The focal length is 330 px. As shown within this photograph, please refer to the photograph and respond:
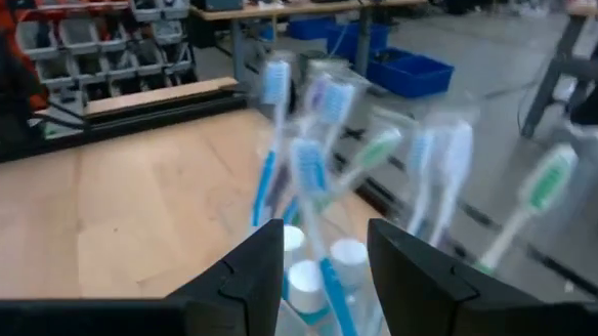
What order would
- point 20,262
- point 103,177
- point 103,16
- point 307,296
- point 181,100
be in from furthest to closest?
point 103,16, point 181,100, point 103,177, point 20,262, point 307,296

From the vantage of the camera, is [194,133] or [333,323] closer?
[333,323]

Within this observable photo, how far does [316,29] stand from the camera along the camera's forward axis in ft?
11.629

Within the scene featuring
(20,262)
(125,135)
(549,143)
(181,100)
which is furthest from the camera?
(549,143)

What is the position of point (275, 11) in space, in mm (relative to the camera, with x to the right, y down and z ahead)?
(-143, -957, 2044)

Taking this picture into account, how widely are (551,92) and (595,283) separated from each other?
142.5 cm

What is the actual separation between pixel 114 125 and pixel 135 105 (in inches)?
3.13

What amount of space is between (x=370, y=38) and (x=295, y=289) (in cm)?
308.2

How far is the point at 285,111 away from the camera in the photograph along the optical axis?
249 millimetres

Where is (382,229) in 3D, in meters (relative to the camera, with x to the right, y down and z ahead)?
(0.024, 0.018, 0.095)

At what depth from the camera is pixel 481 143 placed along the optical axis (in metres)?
2.277

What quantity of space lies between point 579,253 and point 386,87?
1958 mm

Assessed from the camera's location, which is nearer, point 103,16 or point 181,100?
point 181,100

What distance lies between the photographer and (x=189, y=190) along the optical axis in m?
0.410

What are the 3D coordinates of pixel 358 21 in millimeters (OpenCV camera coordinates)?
(528, -1299, 2959)

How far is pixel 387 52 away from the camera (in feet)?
10.684

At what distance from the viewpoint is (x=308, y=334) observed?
186 millimetres

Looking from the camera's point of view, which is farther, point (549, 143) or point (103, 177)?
point (549, 143)

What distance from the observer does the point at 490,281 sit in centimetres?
6.5

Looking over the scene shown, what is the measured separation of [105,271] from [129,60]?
6.339ft

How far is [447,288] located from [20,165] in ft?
1.884

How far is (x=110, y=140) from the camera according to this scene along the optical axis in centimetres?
51.4

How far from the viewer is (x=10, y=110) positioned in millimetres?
441
